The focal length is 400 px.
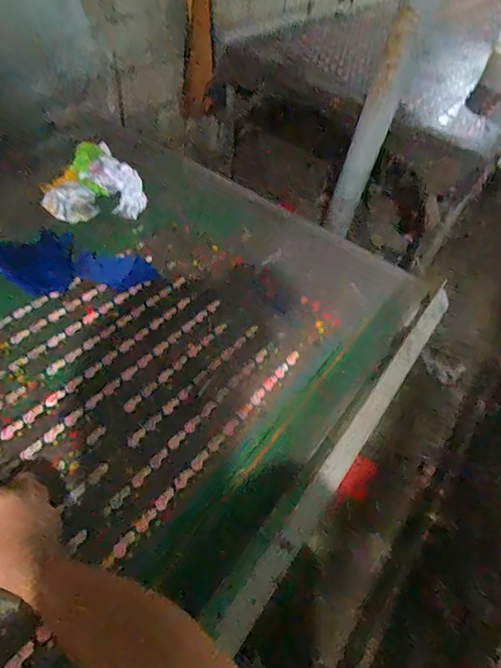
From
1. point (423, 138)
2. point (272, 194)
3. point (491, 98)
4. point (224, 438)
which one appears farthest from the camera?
point (272, 194)

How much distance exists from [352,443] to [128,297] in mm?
533

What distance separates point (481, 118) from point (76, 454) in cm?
210.3

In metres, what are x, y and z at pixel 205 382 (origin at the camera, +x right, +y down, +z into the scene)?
(-0.082, 0.090, 0.739)

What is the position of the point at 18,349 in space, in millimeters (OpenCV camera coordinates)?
(-436, 28, 752)

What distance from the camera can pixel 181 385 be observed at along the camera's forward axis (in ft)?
2.39

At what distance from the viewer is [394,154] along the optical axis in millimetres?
1834

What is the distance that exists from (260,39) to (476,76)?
3.832ft

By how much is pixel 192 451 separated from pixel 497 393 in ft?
6.62

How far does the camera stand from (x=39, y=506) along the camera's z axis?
53.3 cm

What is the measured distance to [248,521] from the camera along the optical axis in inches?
24.44

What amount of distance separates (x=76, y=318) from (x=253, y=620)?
60.8cm

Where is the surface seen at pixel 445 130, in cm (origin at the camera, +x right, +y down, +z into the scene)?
(83.3, -87.0, 170.7)

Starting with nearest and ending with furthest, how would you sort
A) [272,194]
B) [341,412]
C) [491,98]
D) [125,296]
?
[341,412] < [125,296] < [491,98] < [272,194]

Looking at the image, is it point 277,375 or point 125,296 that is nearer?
point 277,375

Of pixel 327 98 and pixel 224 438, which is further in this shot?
pixel 327 98

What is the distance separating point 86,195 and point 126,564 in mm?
914

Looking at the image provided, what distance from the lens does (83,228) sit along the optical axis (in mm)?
987

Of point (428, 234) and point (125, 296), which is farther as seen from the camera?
point (428, 234)

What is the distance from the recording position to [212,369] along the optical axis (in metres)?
0.76

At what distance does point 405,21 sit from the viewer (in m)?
1.34

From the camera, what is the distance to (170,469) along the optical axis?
0.62m

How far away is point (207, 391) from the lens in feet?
2.38
